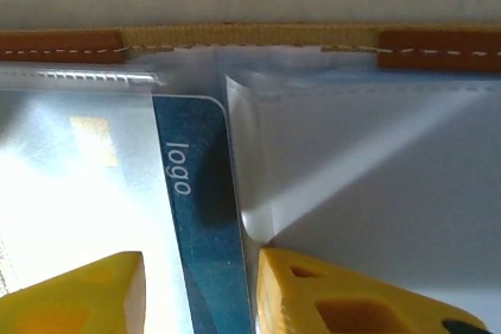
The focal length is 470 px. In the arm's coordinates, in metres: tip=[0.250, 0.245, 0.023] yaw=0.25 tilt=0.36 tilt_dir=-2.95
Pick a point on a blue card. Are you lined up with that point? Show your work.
Blue card: at (198, 194)
Spot straight below the gripper: (207, 261)
Gap right in the picture ≈ -0.001 m
Gap up in the picture ≈ 0.017 m
Picture right, in the arm's axes = (cos(yaw), sin(yaw)) = (cos(0.25), sin(0.25)) = (0.969, 0.247)
Picture up, in the arm's axes = (-sin(yaw), cos(yaw)) = (-0.247, 0.969)
Move = gap right * picture right + gap up * picture up = -0.001 * (0.969, 0.247) + 0.017 * (-0.247, 0.969) = (-0.005, 0.016) m
Goal = tip + move = (0.250, 0.245) + (-0.005, 0.016) = (0.245, 0.261) m
Distance to move = sqrt((-0.005)^2 + 0.016^2) = 0.017 m
Lined up (within 0.02 m)? 0.017 < 0.02, so yes
